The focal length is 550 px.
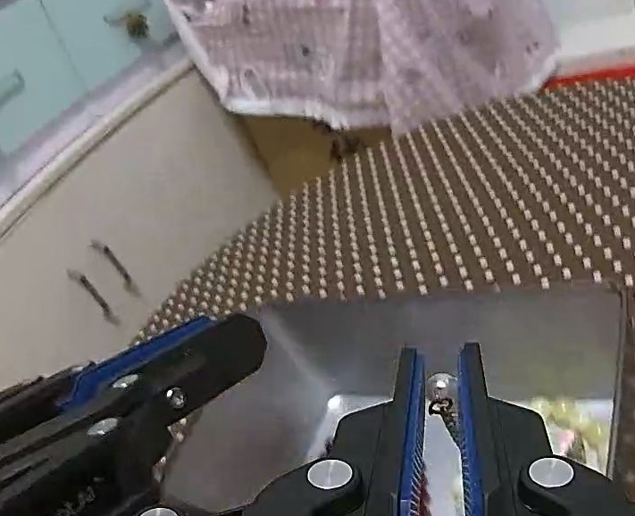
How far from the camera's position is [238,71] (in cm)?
107.7

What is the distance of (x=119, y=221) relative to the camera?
0.940 metres

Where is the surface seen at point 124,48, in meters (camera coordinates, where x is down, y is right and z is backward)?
(-0.427, -0.425, -1.063)

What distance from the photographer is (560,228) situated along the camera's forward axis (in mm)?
282

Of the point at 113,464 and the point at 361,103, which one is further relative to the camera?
the point at 361,103

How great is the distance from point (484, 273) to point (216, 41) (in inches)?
37.34

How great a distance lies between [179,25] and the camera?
106.3 centimetres

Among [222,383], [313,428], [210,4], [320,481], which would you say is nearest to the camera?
[320,481]

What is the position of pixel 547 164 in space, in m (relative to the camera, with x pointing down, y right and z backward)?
(-0.061, 0.147, -0.333)

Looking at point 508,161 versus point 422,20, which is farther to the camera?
point 422,20

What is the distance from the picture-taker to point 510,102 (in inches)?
16.75

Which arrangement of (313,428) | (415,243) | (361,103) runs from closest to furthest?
(313,428) < (415,243) < (361,103)

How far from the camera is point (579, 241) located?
10.50 inches

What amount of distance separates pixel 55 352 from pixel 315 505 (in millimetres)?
863

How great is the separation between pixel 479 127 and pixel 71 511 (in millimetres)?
401

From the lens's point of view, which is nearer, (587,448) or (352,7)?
(587,448)

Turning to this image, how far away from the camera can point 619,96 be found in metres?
0.354

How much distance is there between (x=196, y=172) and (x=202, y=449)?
964 millimetres

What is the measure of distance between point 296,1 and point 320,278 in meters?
0.731

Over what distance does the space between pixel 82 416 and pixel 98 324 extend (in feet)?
2.769

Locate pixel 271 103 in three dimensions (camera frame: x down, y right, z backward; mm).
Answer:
(-304, -99, -1072)

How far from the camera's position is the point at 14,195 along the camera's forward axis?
0.863 m

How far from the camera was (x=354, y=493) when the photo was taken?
7.5 cm
